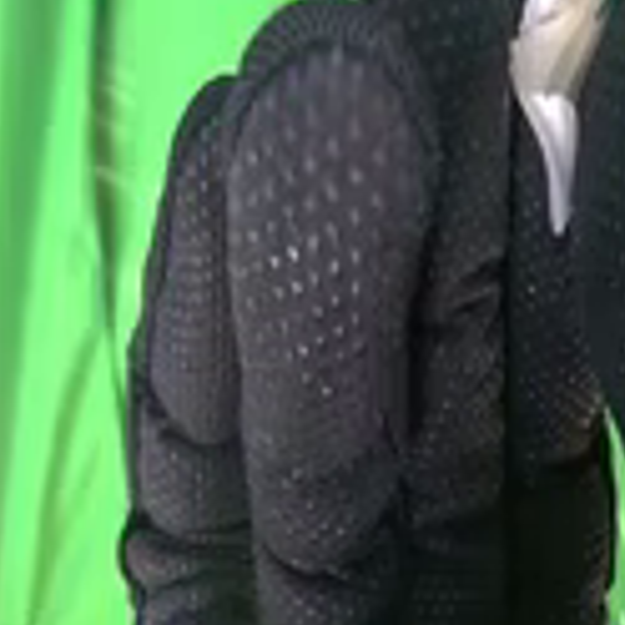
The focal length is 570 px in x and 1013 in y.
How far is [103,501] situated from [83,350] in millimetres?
197

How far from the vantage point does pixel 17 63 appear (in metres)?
1.166

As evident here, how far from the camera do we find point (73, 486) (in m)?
1.198

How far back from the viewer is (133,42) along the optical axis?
1.166 meters

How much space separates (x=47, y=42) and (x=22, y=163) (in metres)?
0.145

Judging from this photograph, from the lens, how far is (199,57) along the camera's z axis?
44.57 inches

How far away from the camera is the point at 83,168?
1.193 m

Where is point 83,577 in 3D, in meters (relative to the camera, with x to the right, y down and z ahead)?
(-0.451, 0.298, 1.180)

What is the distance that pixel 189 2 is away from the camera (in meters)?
1.124

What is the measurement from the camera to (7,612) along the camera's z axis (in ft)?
4.174

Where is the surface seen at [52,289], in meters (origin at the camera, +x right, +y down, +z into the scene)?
(-0.526, -0.024, 1.242)

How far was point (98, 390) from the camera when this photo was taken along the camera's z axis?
1.254m

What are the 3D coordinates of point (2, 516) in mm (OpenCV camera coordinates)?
(-663, 250, 1304)

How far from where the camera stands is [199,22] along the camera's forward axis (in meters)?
1.124

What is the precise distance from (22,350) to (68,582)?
0.295 metres
